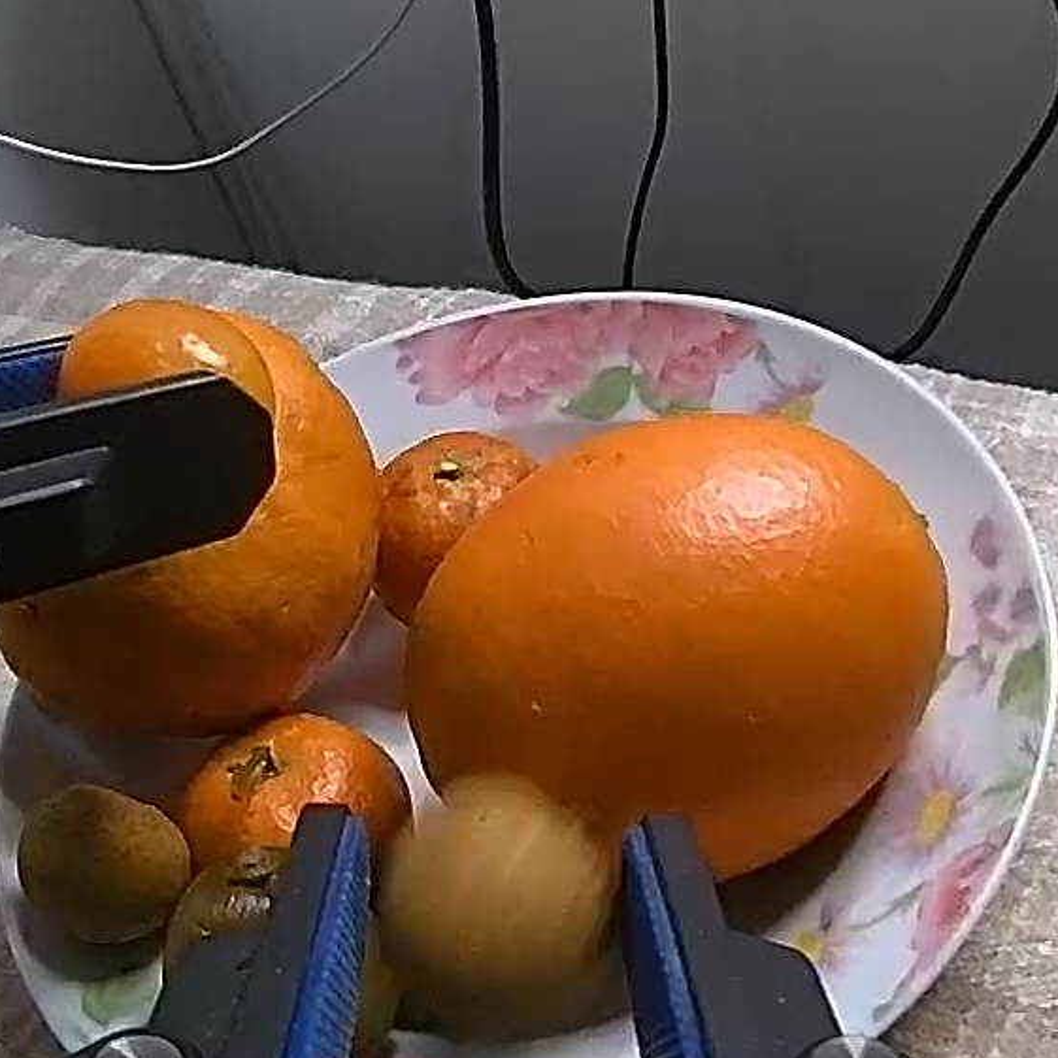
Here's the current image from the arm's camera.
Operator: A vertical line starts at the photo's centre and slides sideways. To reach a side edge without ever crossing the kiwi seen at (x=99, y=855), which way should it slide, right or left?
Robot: Right.
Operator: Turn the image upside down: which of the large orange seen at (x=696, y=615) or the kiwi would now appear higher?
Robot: The kiwi.
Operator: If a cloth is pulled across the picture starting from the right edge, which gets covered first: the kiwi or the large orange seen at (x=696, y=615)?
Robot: The large orange.
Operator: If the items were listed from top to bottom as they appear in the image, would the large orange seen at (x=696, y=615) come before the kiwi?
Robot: Yes.
